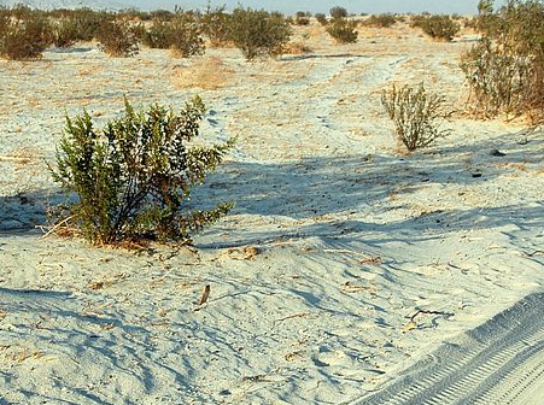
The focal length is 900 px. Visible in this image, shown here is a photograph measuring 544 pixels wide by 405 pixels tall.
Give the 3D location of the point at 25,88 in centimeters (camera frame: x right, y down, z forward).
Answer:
(-481, -222, 1779)

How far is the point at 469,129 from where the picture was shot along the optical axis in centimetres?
1412

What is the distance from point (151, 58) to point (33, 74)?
4.64 m

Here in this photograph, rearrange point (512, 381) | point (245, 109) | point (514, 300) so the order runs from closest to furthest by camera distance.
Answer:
point (512, 381)
point (514, 300)
point (245, 109)

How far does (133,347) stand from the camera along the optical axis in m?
5.29

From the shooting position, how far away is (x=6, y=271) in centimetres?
648

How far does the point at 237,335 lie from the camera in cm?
560

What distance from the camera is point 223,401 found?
4703 mm

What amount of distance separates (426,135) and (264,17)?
1379 cm

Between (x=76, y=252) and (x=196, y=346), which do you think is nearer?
(x=196, y=346)

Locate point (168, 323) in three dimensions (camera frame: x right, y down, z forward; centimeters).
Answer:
(-66, 77, 569)

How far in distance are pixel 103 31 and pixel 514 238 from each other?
64.1ft

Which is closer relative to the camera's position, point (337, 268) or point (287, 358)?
point (287, 358)

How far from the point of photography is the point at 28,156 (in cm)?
1134

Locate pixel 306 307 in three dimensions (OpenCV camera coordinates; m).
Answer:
(0.24, 0.72, 6.10)

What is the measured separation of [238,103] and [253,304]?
1091 centimetres

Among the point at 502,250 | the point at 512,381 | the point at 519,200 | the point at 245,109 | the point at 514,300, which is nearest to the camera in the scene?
the point at 512,381

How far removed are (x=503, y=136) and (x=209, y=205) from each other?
582 centimetres

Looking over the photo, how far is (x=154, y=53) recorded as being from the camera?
25634mm

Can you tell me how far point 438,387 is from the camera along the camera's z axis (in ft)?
16.2

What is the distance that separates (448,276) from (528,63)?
28.4 feet

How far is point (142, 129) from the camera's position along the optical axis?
749cm

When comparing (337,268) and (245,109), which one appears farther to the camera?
(245,109)
